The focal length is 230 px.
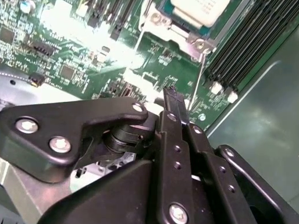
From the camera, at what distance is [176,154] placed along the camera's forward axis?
0.09 metres

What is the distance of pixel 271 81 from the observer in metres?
0.21

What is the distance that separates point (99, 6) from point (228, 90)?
0.448 feet

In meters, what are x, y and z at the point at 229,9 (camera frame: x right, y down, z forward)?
(0.068, -0.087, 0.197)

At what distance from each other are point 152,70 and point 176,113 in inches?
3.78

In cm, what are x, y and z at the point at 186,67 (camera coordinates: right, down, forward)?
(3.6, -4.3, 22.6)

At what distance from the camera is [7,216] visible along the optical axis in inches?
8.41

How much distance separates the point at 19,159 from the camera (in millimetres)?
69

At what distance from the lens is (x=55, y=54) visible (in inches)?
8.53

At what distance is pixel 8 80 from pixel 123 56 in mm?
129

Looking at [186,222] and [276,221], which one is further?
[276,221]

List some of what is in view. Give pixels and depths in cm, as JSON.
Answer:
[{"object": "cpu cover", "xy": [167, 24], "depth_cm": 19.8}, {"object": "thin locking lever rod", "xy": [200, 74], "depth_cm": 22.6}]

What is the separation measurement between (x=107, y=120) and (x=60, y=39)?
14.4 cm

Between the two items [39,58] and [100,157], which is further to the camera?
[39,58]

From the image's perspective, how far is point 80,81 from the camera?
23.1cm

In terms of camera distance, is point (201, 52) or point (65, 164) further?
point (201, 52)

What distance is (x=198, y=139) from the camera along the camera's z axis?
12.2cm

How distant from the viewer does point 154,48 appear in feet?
0.71
